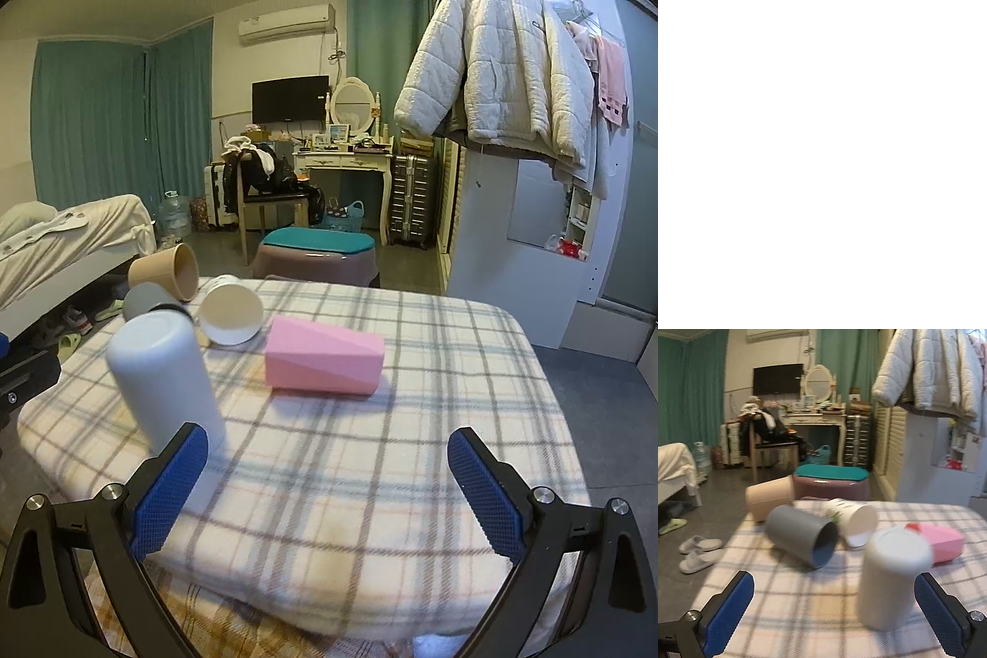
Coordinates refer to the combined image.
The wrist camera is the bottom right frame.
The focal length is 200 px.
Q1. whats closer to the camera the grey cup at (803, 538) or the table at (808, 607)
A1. The table

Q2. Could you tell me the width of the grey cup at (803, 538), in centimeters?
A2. 6.6 cm

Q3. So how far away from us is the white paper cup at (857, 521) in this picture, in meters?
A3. 0.321 m

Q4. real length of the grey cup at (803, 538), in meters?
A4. 0.115 m

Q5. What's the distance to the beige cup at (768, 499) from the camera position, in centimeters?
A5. 35.9 cm

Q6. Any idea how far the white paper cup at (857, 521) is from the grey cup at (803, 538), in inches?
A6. 3.9 in

